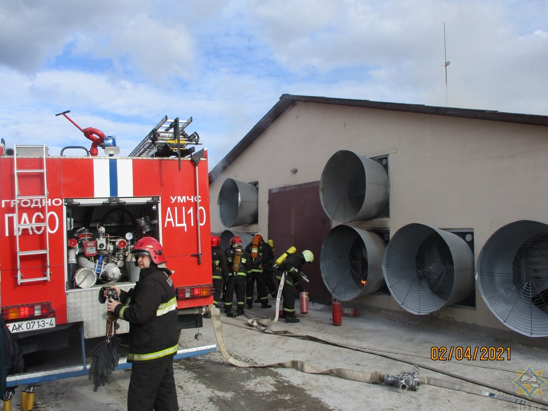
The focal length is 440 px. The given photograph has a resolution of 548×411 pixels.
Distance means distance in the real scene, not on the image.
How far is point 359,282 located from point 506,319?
3182 millimetres

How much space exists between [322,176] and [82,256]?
16.3 ft

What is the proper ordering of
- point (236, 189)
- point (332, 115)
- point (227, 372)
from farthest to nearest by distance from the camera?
point (236, 189)
point (332, 115)
point (227, 372)

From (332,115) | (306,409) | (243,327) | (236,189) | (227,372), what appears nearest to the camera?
(306,409)

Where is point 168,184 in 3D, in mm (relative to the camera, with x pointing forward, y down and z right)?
(5484, -262, -1331)

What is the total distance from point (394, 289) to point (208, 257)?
350cm

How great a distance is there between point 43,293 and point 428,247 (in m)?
5.85

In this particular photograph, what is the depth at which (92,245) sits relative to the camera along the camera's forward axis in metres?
5.50

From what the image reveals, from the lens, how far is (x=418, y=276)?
7461mm

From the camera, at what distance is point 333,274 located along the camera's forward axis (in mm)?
8992

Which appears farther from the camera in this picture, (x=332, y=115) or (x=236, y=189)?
(x=236, y=189)

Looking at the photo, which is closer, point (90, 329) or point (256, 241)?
point (90, 329)

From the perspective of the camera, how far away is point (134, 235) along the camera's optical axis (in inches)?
243

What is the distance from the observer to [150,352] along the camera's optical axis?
11.2ft

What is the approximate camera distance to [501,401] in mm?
4422

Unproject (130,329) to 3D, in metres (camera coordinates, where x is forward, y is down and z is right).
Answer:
(3.54, 1.01, -1.16)

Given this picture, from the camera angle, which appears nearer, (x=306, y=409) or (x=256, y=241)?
(x=306, y=409)

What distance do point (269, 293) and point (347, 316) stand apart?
3617 mm

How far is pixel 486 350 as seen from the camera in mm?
6051

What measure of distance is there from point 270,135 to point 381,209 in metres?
4.87

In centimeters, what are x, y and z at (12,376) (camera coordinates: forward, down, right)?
(439, 173, -264)

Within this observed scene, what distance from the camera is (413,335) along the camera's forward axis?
279 inches

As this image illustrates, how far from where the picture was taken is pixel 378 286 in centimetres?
834
